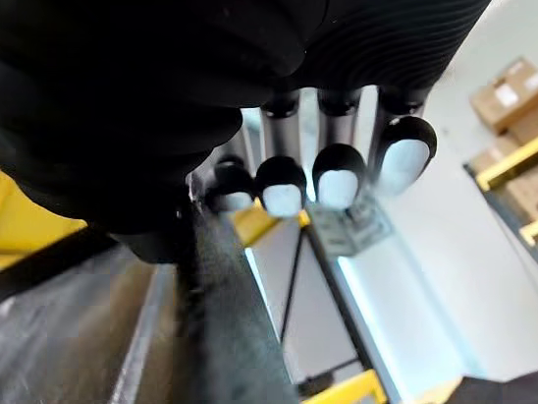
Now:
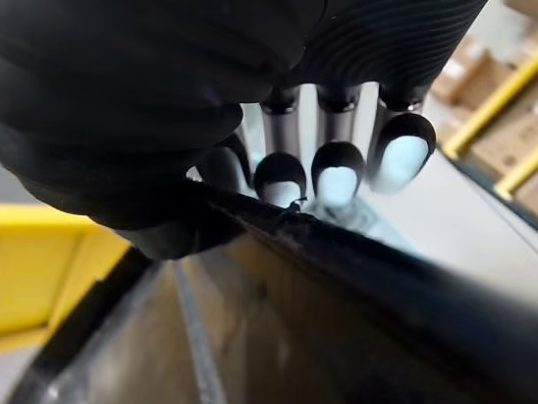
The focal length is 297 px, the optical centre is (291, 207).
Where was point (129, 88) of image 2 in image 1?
on the gripper
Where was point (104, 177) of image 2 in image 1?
on the gripper
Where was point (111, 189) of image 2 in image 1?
on the gripper
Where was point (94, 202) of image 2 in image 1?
on the gripper
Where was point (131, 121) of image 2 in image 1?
on the gripper
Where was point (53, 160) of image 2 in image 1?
on the gripper
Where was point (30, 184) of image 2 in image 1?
on the gripper
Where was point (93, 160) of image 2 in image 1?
on the gripper
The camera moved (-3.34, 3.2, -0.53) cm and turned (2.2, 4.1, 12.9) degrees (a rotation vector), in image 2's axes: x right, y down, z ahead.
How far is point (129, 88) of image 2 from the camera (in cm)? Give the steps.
Match in image 1: it moves with the camera, so can't triangulate
Depth ≈ 5.2 cm
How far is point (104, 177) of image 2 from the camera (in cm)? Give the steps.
Match in image 1: it moves with the camera, so can't triangulate
Depth ≈ 6.3 cm
